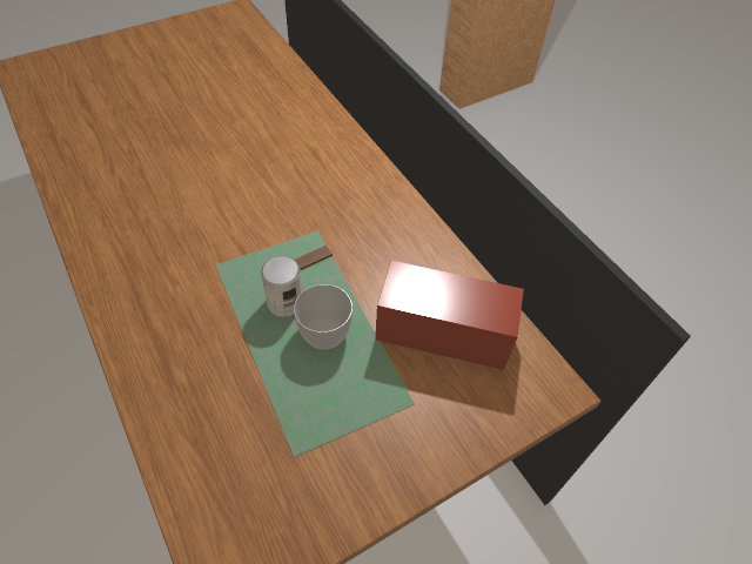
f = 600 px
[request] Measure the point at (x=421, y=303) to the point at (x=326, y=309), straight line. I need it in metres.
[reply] 0.21
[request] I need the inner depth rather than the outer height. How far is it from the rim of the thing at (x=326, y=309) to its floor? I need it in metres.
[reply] 0.08
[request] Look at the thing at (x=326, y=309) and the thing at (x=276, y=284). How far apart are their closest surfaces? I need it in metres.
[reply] 0.02
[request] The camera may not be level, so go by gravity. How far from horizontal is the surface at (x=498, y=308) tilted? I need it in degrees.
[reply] 0
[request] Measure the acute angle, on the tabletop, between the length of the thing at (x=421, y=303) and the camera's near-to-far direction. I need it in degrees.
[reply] 78
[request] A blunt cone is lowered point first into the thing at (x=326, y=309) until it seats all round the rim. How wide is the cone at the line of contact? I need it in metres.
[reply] 0.11
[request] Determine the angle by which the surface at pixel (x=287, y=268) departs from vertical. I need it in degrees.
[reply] 90
